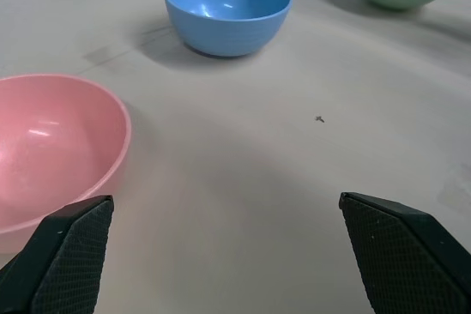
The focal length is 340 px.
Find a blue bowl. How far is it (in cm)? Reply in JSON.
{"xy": [239, 11], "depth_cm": 39.0}
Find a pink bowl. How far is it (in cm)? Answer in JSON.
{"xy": [18, 148], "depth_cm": 25.2}
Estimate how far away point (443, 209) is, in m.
0.243
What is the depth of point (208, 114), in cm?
30.0
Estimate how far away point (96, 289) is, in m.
0.084
